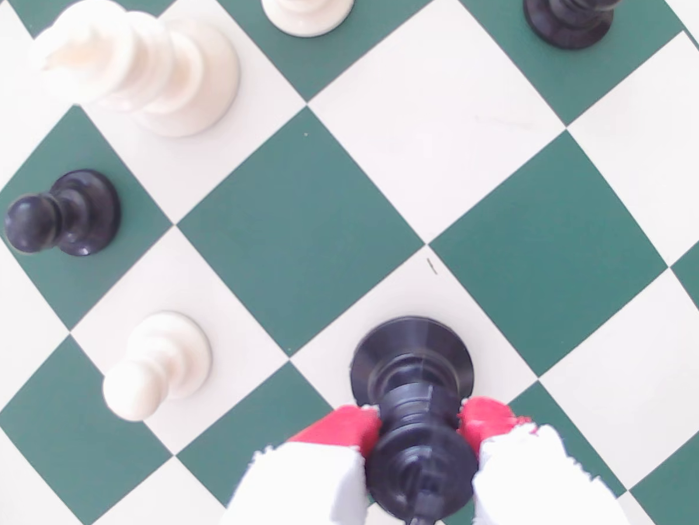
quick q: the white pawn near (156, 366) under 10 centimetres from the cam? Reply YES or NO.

NO

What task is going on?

Moving a chess piece

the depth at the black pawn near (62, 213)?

12.4 centimetres

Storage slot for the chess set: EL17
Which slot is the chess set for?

EL17

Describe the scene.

A green and white chessboard is seen from above with several black and white pieces on it. At the bottom, a gripper with white and red fingers is around a tall black piece. A tall white piece and a few smaller pieces stand on other squares.

